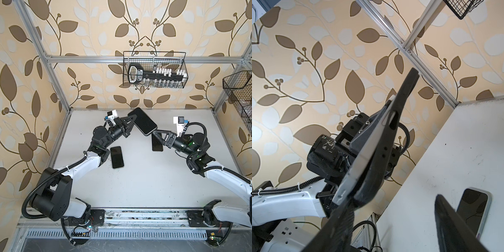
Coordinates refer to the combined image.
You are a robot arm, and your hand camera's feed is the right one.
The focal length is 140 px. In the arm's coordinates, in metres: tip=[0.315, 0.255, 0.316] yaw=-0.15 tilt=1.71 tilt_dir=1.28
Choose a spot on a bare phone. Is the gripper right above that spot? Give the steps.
Bare phone: pixel (473, 209)
Where the gripper would land: (393, 203)
Gap right in the picture ≈ -0.013 m, after correcting for the viewing angle (in raw pixels, the point is right of the landing spot)
Gap up in the picture ≈ 0.210 m, after correcting for the viewing angle (in raw pixels, the point is below the landing spot)
Picture right, in the arm's axes = (cos(yaw), sin(yaw)) = (cos(-0.15), sin(-0.15)) = (0.989, -0.149)
Picture up, in the arm's axes = (-sin(yaw), cos(yaw)) = (0.149, 0.989)
Move = gap right × picture right + gap up × picture up = -0.013 × (0.989, -0.149) + 0.210 × (0.149, 0.989) = (0.018, 0.210) m
Goal = tip + move = (0.315, 0.255) + (0.018, 0.210) = (0.333, 0.465) m
Distance to move = √(0.018² + 0.210²) = 0.211 m
Lined up (within 0.02 m)? 0.211 ≥ 0.02, so no
